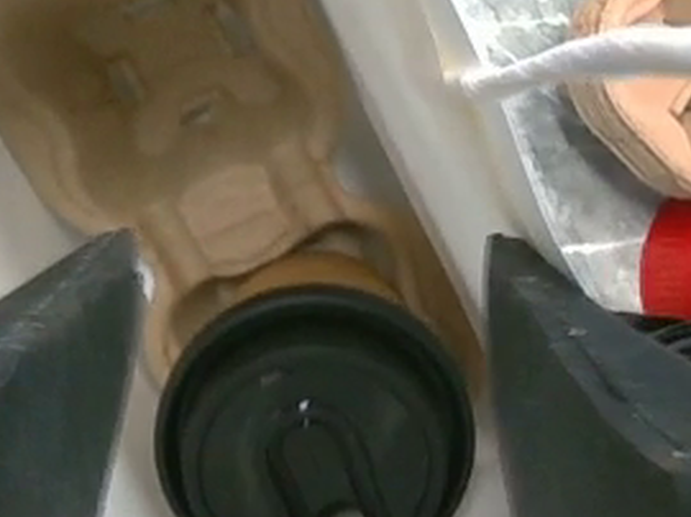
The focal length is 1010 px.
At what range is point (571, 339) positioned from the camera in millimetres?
103

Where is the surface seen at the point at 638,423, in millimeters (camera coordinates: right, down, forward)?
(23, 13, 81)

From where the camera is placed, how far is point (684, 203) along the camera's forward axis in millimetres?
469

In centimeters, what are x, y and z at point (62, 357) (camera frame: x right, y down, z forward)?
(-3.1, 1.1, 11.4)

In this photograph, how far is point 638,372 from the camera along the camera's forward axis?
0.094m

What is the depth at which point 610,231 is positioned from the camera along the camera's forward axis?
1.554 feet

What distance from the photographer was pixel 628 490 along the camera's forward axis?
7.7 centimetres

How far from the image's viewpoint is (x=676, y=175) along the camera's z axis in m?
0.412

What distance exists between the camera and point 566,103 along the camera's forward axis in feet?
1.526

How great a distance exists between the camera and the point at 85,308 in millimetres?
123

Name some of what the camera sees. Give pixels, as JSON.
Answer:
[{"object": "brown pulp cup carrier", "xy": [157, 78]}, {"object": "takeout coffee", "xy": [316, 436]}]
